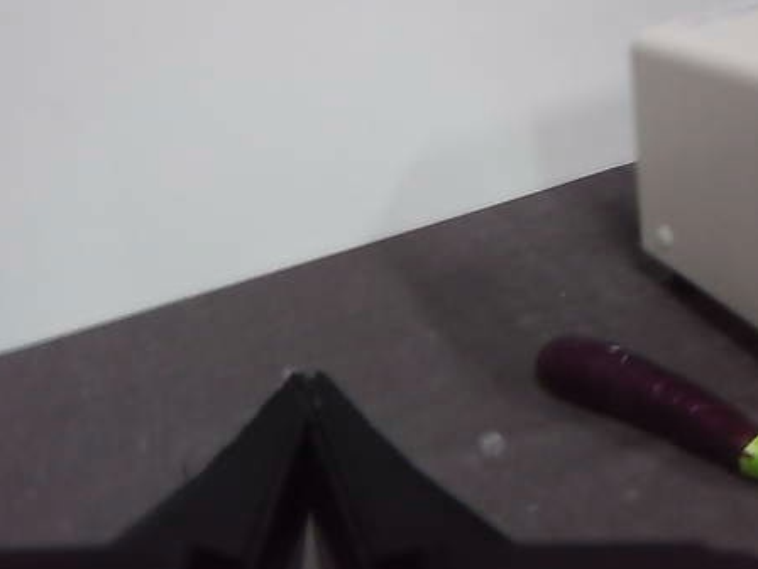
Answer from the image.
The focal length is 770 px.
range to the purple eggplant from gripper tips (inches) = 15.5
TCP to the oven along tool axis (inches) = 13.5
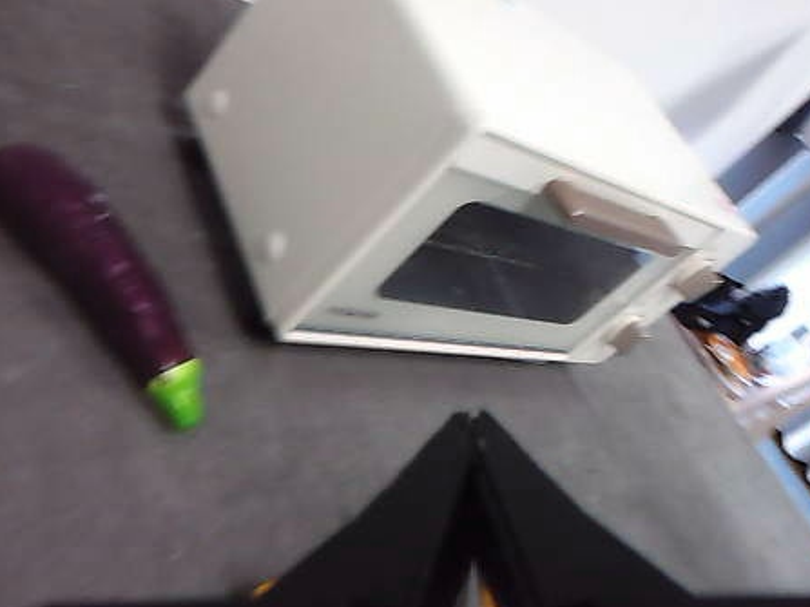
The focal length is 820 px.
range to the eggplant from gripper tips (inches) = 13.1
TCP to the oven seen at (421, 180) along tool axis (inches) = 11.4
